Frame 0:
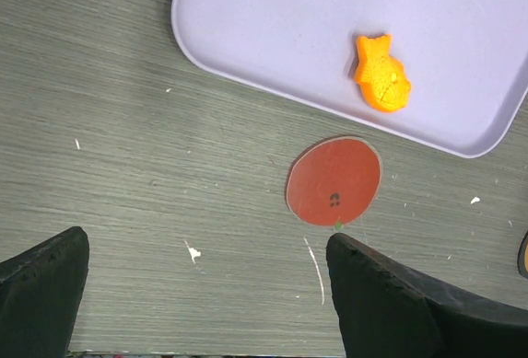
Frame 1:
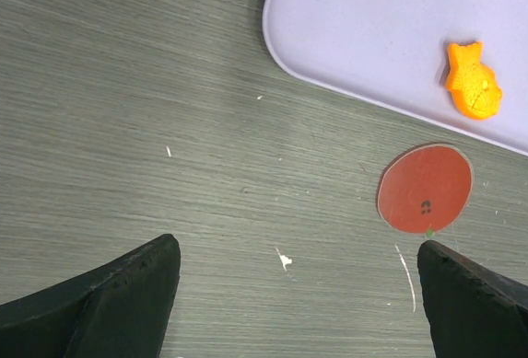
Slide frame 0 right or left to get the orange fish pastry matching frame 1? Right.
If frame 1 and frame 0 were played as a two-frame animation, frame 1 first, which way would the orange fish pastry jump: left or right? Left.
